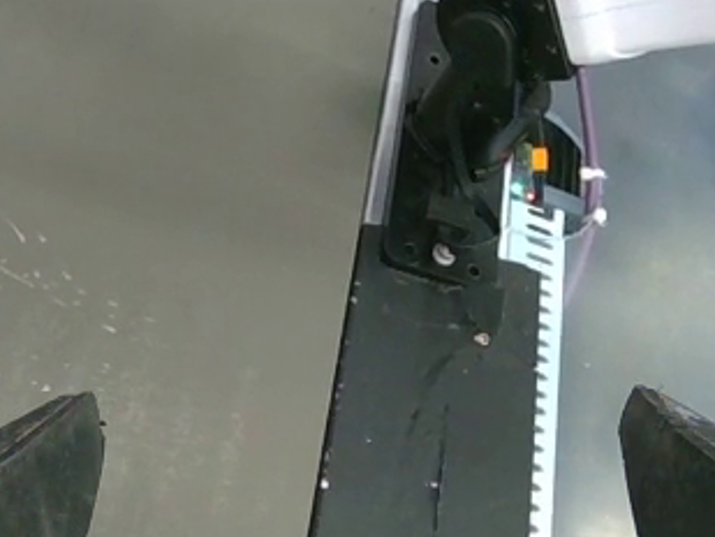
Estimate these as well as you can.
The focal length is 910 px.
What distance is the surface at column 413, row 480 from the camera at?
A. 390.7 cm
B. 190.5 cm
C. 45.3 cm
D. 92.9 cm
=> C
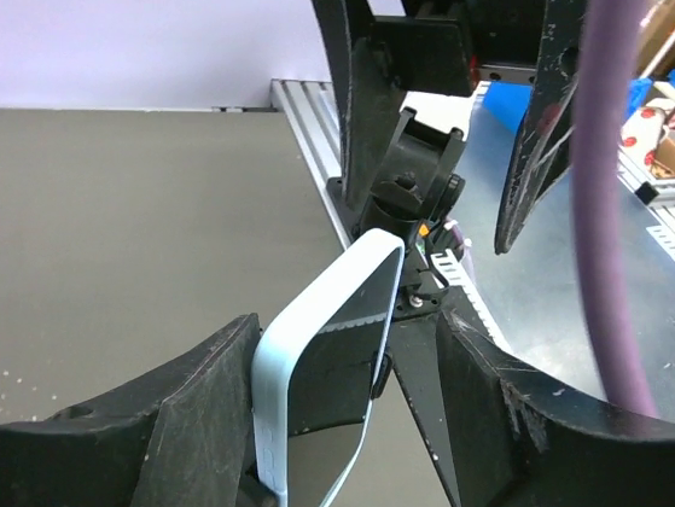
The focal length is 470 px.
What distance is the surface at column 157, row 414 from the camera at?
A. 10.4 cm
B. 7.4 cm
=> B
